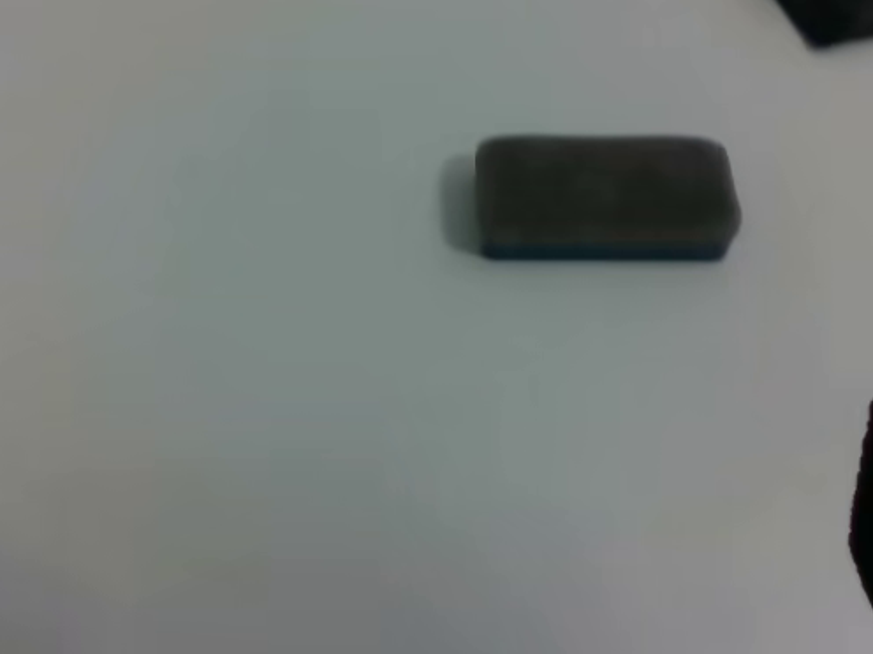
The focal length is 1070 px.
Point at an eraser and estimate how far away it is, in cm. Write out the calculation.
Position in the image: (609, 197)
Edge pixels: (474, 196), (736, 199)
Size in pixels = √((736 − 474)² + (199 − 196)²) = 262 px
Actual size ≈ 11.2 cm
Distance = focal length × actual size ÷ size in pixels = 1070 × 11.2 ÷ 262 = 45.7 cm
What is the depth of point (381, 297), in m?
0.46
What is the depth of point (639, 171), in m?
0.47
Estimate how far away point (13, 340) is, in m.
0.45
